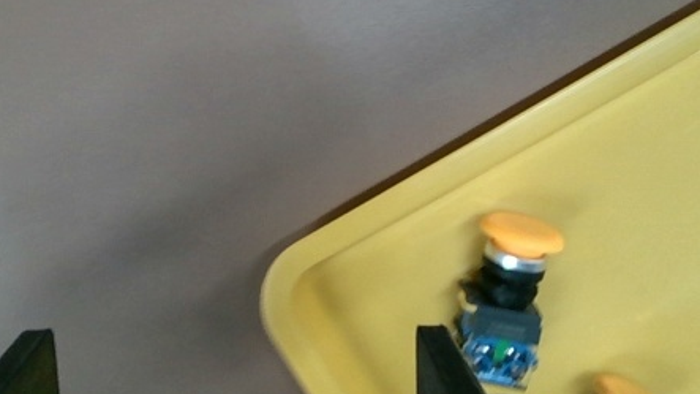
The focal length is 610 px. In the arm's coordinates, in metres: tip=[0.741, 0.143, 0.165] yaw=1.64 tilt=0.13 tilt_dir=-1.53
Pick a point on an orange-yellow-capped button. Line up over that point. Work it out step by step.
Orange-yellow-capped button: at (520, 234)
Spot straight below the gripper: (293, 192)
Gap right in the image: about 0.113 m
Gap up in the image: about -0.015 m
Image right, in the arm's axes = (cos(yaw), sin(yaw)) = (cos(1.64), sin(1.64)) = (-0.069, 0.998)
Image up, in the arm's axes = (-sin(yaw), cos(yaw)) = (-0.998, -0.069)
Move = gap right * image right + gap up * image up = 0.113 * (-0.069, 0.998) + (-0.015) * (-0.998, -0.069) = (0.007, 0.114) m
Goal = tip + move = (0.741, 0.143) + (0.007, 0.114) = (0.748, 0.257) m
Distance to move = sqrt(0.007^2 + 0.114^2) = 0.114 m
Already lined up (within 0.02 m)? 0.114 >= 0.02, so no
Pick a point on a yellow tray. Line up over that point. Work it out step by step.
Yellow tray: at (650, 159)
Spot straight below the gripper: (293, 192)
Gap right in the image: about 0.181 m
Gap up in the image: about 0.020 m
Image right, in the arm's axes = (cos(yaw), sin(yaw)) = (cos(1.64), sin(1.64)) = (-0.069, 0.998)
Image up, in the arm's axes = (-sin(yaw), cos(yaw)) = (-0.998, -0.069)
Move = gap right * image right + gap up * image up = 0.181 * (-0.069, 0.998) + 0.020 * (-0.998, -0.069) = (-0.032, 0.179) m
Goal = tip + move = (0.741, 0.143) + (-0.032, 0.179) = (0.709, 0.322) m
Distance to move = sqrt((-0.032)^2 + 0.179^2) = 0.182 m
Already lined up (within 0.02 m)? 0.182 >= 0.02, so no
